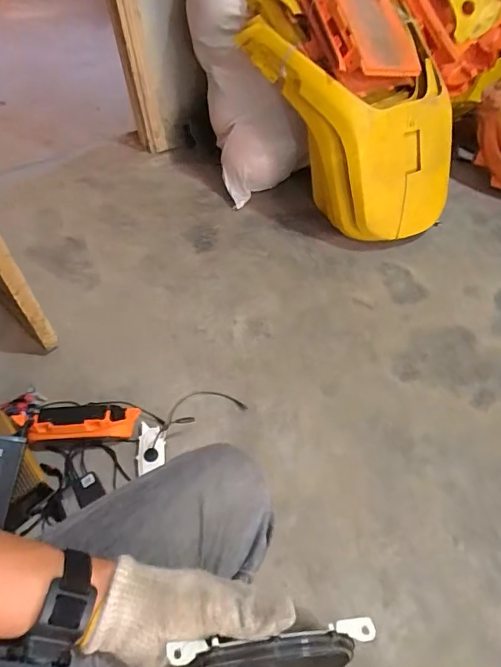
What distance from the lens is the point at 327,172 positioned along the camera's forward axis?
1259mm

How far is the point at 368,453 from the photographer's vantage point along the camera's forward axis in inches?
36.41

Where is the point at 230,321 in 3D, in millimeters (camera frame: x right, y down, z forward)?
(-52, -32, 1191)

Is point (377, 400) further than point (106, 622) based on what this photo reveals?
Yes

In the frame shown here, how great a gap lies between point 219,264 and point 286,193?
347 millimetres

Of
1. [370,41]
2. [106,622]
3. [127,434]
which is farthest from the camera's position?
[370,41]

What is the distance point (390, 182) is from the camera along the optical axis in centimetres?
119.5

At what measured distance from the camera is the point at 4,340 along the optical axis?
4.502 ft

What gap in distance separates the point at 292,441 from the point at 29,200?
139.7 centimetres

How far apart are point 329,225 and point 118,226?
69.8 centimetres

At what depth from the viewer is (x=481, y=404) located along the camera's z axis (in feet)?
3.182

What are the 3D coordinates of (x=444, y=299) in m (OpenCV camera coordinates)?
(0.472, -0.085, 1.143)

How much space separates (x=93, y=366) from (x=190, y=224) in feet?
1.923

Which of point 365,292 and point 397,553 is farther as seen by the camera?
point 365,292

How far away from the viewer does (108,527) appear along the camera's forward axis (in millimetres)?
424

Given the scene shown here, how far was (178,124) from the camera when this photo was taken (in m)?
1.652

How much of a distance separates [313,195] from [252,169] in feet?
0.728

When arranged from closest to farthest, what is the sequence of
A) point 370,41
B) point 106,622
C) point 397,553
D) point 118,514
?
point 106,622, point 118,514, point 397,553, point 370,41

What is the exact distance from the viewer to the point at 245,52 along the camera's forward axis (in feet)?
3.854

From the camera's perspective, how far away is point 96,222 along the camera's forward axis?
5.125 ft

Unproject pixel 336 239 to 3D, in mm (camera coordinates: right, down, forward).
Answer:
(246, -268, 1323)

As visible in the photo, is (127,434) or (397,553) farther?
(127,434)

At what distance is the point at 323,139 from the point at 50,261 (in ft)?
3.001
